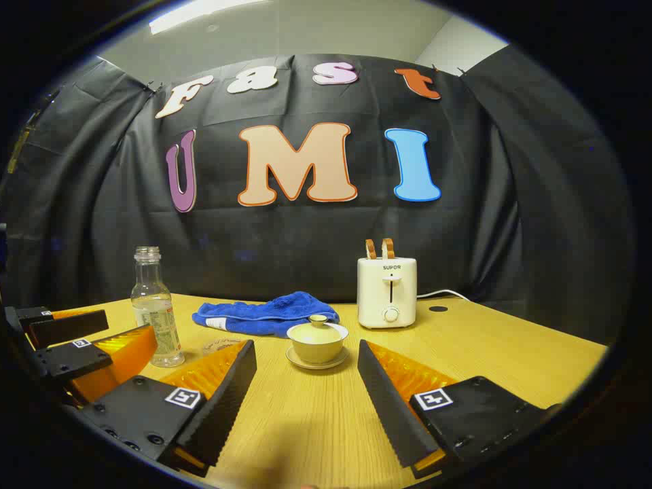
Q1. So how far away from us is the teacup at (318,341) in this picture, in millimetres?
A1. About 271mm from the camera.

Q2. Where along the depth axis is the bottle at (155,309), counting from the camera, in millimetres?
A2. Looks like 213mm.

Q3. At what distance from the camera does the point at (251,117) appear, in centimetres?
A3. I'd estimate 64.8cm.

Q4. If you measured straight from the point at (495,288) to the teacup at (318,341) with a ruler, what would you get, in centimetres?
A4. Roughly 73.9cm in a straight line.

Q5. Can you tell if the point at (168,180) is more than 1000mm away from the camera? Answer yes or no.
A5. No.

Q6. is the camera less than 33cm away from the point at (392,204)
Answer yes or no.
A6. No.

